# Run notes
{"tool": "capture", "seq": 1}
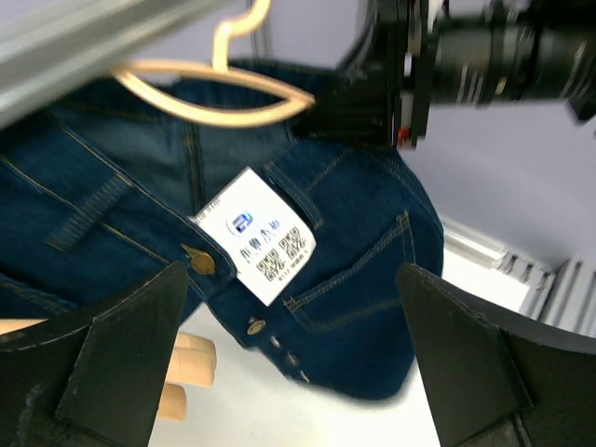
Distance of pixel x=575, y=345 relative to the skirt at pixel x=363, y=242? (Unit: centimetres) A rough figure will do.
24 centimetres.
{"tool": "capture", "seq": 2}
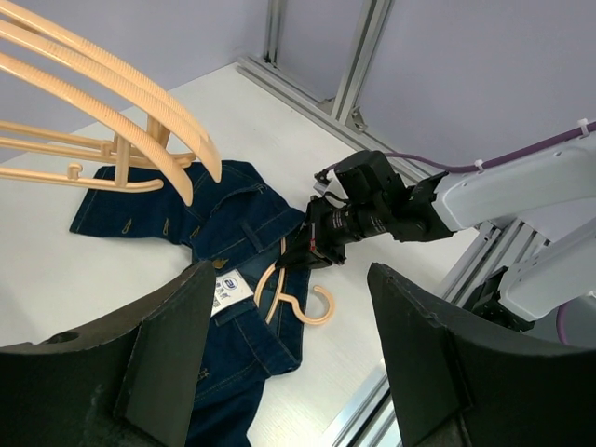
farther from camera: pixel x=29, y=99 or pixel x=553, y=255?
Pixel x=29, y=99.
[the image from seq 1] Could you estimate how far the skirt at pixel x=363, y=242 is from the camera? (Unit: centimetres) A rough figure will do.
31 centimetres.
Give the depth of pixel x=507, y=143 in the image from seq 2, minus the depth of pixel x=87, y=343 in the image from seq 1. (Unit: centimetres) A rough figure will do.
60 centimetres.
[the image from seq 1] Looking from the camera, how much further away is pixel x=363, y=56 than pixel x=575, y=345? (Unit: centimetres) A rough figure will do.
17 centimetres.
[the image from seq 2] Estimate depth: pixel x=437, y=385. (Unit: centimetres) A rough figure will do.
8 centimetres.
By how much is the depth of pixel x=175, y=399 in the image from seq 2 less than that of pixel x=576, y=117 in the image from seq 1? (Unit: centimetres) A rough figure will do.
13 centimetres.
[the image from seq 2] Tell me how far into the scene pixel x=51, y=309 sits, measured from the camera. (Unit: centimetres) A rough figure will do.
52 centimetres.
